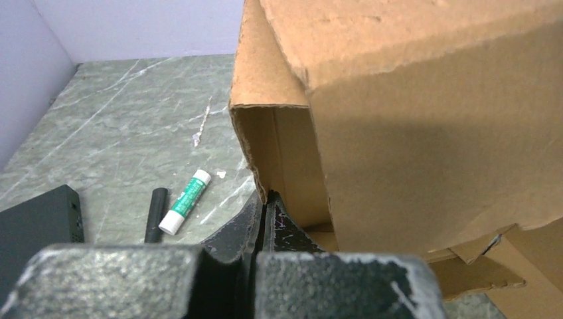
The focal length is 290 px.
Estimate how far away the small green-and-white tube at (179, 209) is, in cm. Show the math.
True size ≈ 8.2 cm
Endpoints: (164, 232), (205, 172)
Apparent size = sqrt((205 - 164)^2 + (232 - 172)^2) = 73 px
Depth = focal length * true size / apparent size = 290 * 8.2 / 73 = 32.6 cm
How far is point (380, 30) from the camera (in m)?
0.066
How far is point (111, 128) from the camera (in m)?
0.438
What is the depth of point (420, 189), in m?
0.081
